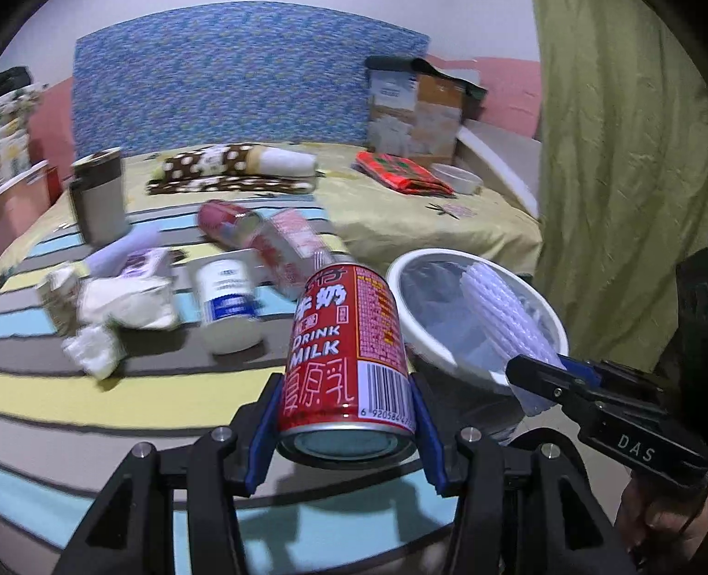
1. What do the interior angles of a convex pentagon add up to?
The interior angles of a convex pentagon add up to 540 degrees.
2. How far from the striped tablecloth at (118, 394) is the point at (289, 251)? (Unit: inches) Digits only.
7
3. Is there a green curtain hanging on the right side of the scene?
Yes, there is.
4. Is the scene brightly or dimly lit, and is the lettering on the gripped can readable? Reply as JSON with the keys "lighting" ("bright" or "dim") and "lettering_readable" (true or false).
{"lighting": "bright", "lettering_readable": true}
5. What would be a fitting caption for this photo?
A gripper holds up a drink container above a striped cloth scattered with household items, with a bed behind.
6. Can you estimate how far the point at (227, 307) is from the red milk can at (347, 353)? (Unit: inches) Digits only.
5
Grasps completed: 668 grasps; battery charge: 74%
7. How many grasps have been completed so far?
668 grasps
